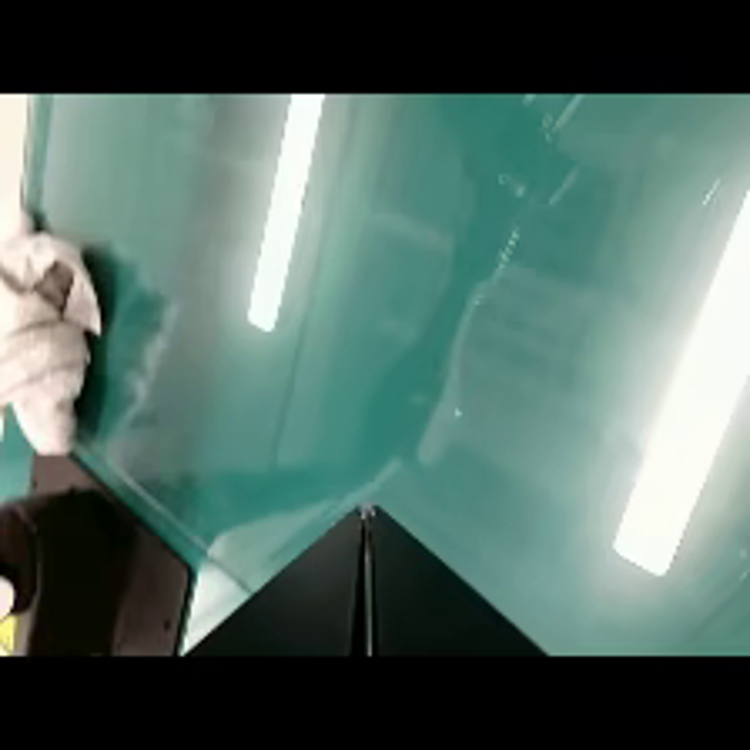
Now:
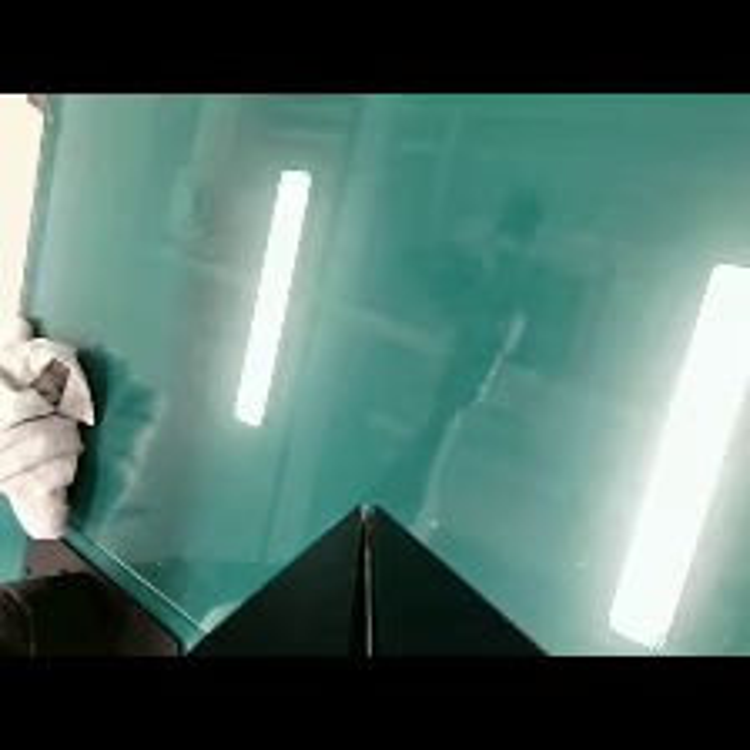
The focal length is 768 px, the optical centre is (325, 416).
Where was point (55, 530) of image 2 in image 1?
[62, 445]
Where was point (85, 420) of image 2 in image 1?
[92, 328]
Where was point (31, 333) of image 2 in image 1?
[34, 228]
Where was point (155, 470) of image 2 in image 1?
[165, 384]
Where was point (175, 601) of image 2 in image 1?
[187, 521]
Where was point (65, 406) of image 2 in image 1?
[70, 312]
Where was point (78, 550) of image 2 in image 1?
[87, 467]
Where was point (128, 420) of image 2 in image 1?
[138, 328]
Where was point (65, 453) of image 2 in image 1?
[71, 364]
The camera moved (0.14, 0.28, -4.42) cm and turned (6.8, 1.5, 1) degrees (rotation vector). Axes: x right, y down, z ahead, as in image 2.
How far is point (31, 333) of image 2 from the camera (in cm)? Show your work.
In image 1: (34, 228)
Lens distortion: small
Corrected for the turn = (34, 228) rotated by (-6.8, -1.5, -1) degrees = (15, 326)
Parallax in x = 15 - 31 = -16 px
Pixels from centre = 15 - 325 = -310 px
Depth = (focal length × move right - pixels from centre × move ahead) / parallax = (768 × 0.14 - (-310) × (-4.42)) / (-16) = (107.52 - 1370.2) / (-16) = -1262.68 / (-16) = 78.9 cm
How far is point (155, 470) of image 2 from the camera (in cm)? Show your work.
In image 1: (165, 384)
Lens distortion: small
Corrected for the turn = (165, 384) rotated by (-6.8, -1.5, -1) degrees = (144, 478)
Parallax in x = 144 - 155 = -11 px
Pixels from centre = 144 - 325 = -181 px
Depth = (focal length × move right - pixels from centre × move ahead) / parallax = (768 × 0.14 - (-181) × (-4.42)) / (-11) = (107.52 - 800.02) / (-11) = -692.5 / (-11) = 63.0 cm
